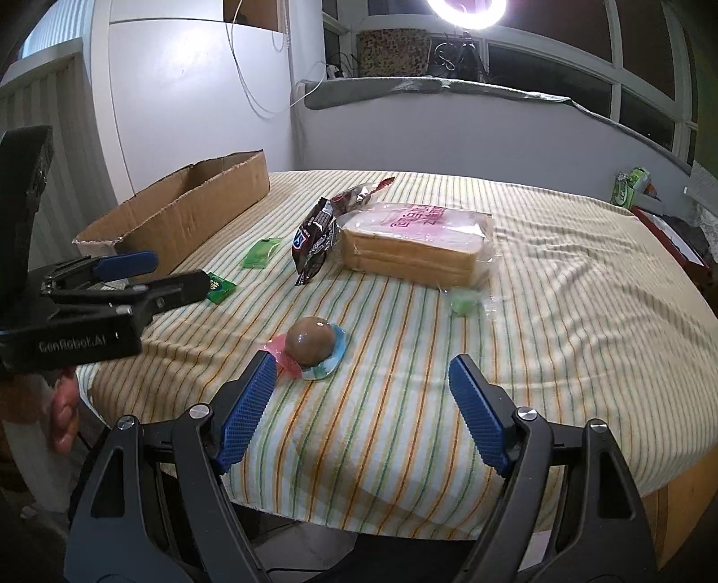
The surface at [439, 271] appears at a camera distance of 17.3 cm.
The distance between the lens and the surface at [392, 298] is 18.0 cm.
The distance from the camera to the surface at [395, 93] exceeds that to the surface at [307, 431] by 53.0 cm.
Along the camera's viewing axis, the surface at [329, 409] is 12.0 cm out.
